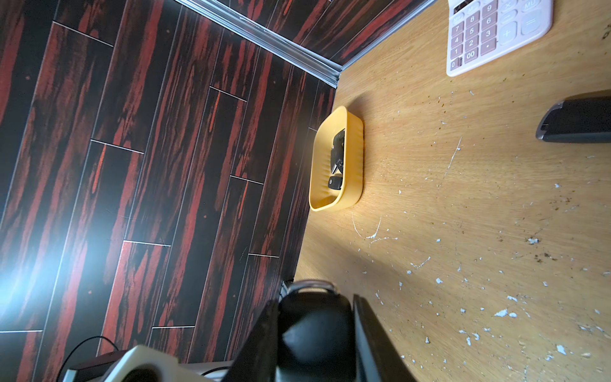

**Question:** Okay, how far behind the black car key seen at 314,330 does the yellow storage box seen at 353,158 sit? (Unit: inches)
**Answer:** 16.0 in

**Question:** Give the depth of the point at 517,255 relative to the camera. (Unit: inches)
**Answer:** 9.2 in

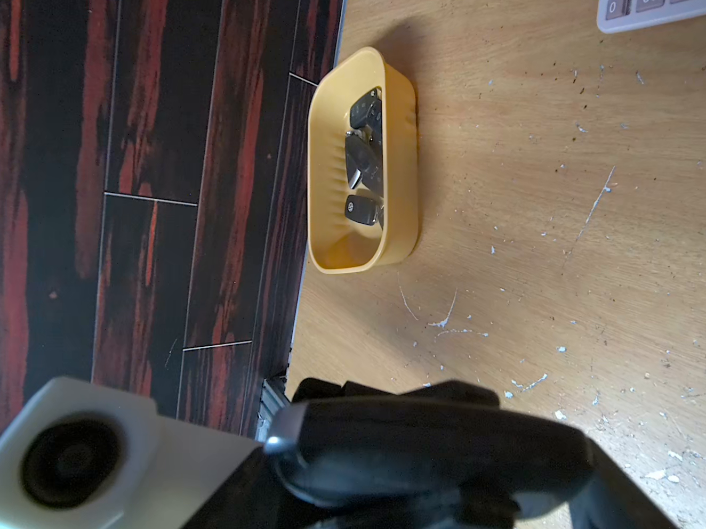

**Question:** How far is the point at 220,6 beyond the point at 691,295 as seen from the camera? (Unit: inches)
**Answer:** 13.3 in

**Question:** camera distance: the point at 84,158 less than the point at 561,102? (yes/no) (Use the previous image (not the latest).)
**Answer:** no

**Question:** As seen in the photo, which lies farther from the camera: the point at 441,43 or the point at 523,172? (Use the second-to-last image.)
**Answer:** the point at 441,43

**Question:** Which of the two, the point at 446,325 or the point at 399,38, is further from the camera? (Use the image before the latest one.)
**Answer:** the point at 399,38

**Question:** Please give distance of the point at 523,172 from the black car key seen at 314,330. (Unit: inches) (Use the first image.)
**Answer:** 11.9 in

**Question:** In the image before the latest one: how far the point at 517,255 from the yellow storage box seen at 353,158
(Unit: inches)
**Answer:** 12.3 in

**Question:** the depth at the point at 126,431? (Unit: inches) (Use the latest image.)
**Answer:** 4.0 in

